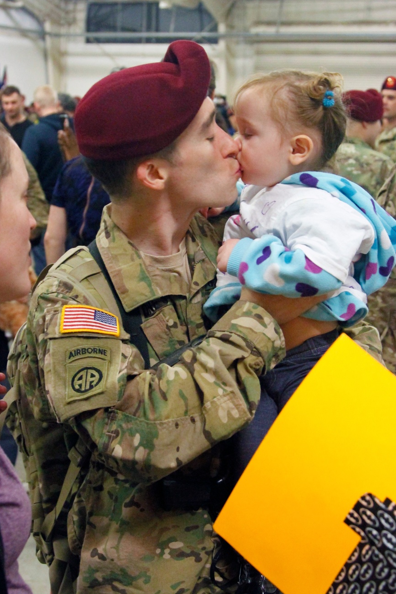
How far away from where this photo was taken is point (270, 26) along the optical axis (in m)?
13.8

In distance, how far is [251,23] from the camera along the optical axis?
45.8ft

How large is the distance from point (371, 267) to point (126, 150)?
636 mm

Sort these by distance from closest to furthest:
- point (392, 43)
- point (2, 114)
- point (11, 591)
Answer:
1. point (11, 591)
2. point (2, 114)
3. point (392, 43)

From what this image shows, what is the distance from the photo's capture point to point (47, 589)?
284 cm

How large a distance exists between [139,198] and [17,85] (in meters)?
14.5

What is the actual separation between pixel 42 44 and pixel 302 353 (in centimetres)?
1609

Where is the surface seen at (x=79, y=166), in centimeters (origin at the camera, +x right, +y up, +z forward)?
(-69, 76, 347)

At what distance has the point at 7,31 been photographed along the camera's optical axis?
14034 mm

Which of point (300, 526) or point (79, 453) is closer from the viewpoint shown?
point (300, 526)

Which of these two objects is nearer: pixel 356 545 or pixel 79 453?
pixel 356 545

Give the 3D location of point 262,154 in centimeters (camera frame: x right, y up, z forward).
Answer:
(17, 36, 152)

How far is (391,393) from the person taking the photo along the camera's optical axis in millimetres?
1036

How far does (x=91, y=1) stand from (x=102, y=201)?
13.8 meters

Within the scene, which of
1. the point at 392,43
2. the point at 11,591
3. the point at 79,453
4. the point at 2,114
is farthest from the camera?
the point at 392,43

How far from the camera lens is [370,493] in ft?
3.23

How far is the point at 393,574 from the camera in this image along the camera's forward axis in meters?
0.96

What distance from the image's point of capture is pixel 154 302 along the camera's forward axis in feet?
4.40

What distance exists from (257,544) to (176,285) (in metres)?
0.59

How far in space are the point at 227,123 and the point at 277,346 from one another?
664 cm

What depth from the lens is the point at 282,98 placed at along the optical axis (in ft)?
4.98

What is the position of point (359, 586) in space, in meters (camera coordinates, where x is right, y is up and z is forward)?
(0.27, -0.47, 0.98)

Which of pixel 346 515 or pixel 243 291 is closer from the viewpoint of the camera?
pixel 346 515
